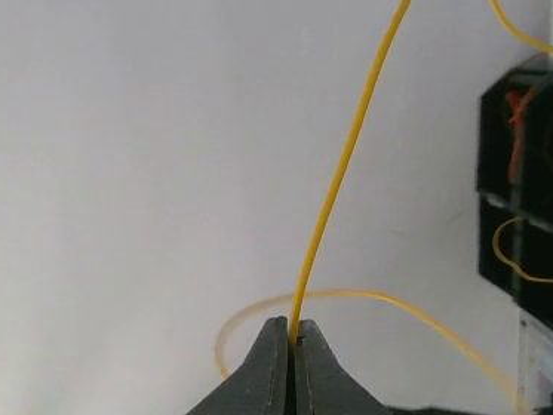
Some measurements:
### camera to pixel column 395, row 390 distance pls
around 94.8 centimetres

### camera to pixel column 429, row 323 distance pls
around 92.2 centimetres

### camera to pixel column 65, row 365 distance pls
around 86.6 centimetres

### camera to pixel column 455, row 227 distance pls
around 88.4 centimetres

